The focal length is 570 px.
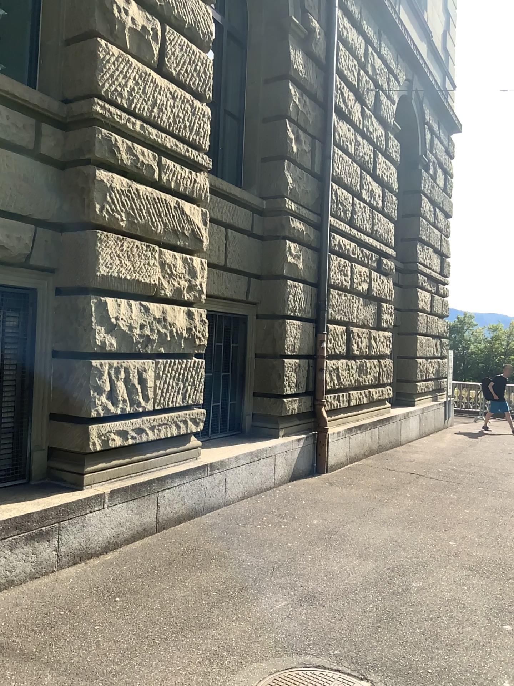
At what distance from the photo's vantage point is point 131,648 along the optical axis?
308cm

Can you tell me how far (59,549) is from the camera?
4.01 m

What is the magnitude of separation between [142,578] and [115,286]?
2.23m

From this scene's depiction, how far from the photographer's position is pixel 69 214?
4.63 m

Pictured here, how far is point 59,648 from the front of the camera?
303cm

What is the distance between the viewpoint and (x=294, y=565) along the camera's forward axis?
4418mm

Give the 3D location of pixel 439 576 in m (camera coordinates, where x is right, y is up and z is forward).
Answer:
(1.40, -1.84, 4.37)

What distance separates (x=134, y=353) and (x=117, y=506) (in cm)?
126

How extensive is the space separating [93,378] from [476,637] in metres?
3.21

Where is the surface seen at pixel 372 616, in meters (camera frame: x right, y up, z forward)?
(0.74, -1.80, 3.67)

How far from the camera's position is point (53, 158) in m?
4.59

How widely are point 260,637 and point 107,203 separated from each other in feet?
10.9

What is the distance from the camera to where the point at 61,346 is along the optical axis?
462 cm

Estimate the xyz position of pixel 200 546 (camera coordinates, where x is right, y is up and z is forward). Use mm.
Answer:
(-446, -1707, 4629)

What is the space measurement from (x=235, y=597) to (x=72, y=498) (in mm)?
1369

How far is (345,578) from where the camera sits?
424 centimetres

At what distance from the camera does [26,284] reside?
436cm
